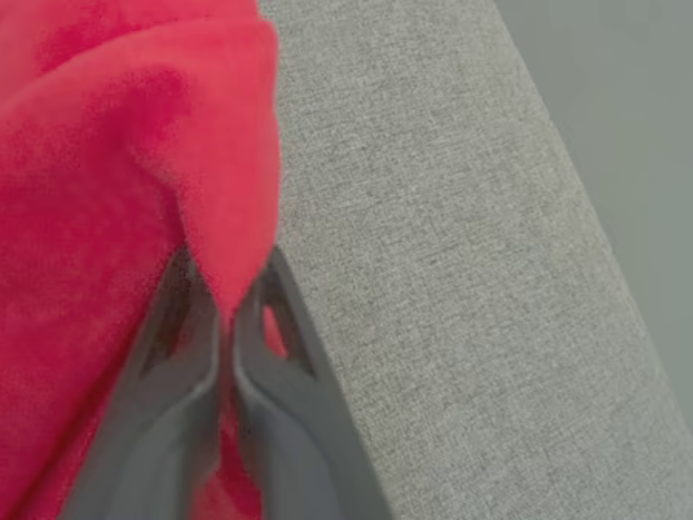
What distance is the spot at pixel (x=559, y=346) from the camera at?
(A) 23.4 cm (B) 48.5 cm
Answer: (A)
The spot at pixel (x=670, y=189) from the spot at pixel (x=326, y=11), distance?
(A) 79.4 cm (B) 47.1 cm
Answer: (B)
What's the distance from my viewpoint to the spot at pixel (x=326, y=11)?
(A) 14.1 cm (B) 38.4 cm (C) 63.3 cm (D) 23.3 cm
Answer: (D)
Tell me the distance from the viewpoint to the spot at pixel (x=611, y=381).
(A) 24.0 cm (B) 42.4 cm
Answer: (A)
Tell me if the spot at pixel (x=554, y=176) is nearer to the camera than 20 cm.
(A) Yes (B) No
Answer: (B)
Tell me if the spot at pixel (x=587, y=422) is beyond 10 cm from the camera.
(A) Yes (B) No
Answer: (A)
